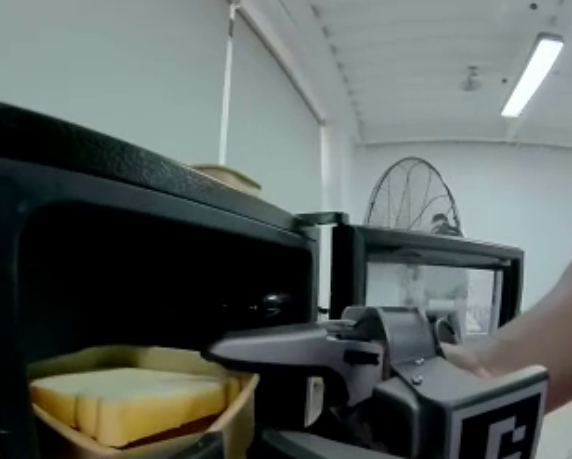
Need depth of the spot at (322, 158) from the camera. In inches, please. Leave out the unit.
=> 118.5
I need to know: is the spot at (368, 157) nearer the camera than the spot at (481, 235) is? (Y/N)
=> N
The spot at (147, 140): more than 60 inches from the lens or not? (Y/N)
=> N
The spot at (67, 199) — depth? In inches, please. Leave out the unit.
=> 3.5
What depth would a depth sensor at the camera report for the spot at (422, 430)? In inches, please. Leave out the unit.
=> 3.8
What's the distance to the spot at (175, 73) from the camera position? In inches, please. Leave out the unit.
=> 42.4
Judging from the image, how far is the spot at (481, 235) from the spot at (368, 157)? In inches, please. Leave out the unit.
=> 67.4
